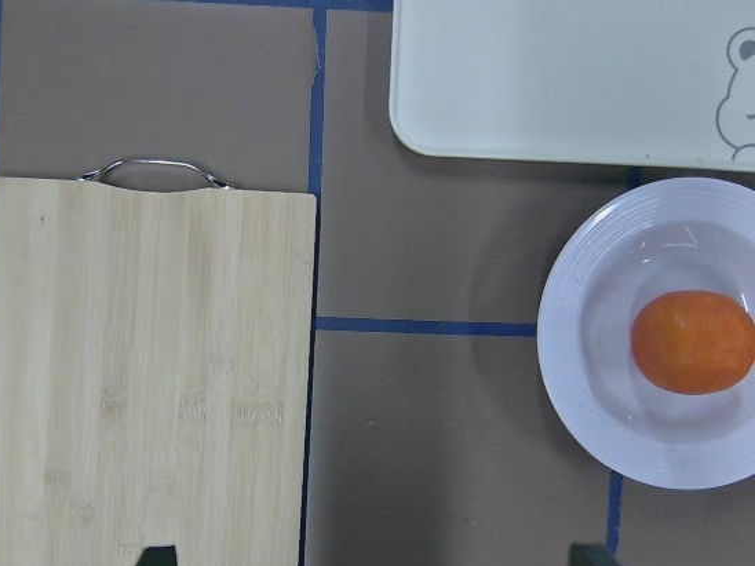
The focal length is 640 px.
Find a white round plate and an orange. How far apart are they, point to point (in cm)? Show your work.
White round plate: at (674, 234), depth ~ 46.1 cm
Orange: at (692, 336), depth ~ 41.6 cm
Offset across the image ~ 7.5 cm
Depth offset = 46.1 - 41.6 = 4.5 cm
Distance = sqrt(offset across the image**2 + depth offset**2) = sqrt(7.5**2 + 4.5**2) = 8.7 cm
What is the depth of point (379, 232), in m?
0.478
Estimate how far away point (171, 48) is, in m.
0.470
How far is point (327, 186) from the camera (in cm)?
47.6
